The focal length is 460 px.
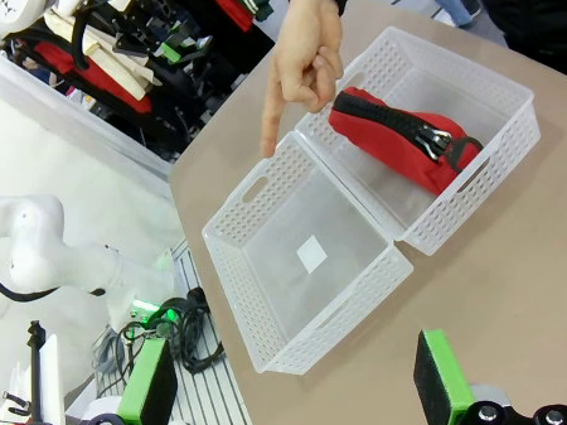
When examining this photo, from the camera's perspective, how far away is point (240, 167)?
864 millimetres

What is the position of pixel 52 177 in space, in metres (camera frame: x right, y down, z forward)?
(-1.012, -0.155, 1.828)

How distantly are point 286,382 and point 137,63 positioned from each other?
1.727 m

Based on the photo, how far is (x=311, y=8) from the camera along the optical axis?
452 mm

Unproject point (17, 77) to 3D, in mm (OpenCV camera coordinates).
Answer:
(-1246, -631, 1827)

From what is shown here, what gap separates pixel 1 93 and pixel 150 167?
902mm

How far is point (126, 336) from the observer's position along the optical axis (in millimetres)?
1035

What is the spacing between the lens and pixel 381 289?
496mm

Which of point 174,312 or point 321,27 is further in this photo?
point 174,312

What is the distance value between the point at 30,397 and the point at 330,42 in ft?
4.199

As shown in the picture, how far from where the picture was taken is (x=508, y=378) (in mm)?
374

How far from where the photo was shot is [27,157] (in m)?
1.733

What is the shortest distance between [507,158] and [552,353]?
21.1 centimetres

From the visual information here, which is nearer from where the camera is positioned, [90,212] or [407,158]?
[407,158]

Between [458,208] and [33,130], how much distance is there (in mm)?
1787

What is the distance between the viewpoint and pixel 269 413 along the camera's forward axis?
1.802 ft

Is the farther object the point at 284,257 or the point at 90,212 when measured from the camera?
the point at 90,212

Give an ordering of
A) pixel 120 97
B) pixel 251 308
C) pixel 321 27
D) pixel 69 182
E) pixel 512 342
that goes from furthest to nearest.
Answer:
1. pixel 120 97
2. pixel 69 182
3. pixel 251 308
4. pixel 321 27
5. pixel 512 342

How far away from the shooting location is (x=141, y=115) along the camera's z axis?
222.1 centimetres

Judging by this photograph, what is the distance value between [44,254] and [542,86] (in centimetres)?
90.2

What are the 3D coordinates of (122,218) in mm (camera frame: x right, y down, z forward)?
(-758, 29, 2073)

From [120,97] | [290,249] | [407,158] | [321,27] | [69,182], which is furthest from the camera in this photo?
[120,97]

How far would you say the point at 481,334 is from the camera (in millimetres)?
416
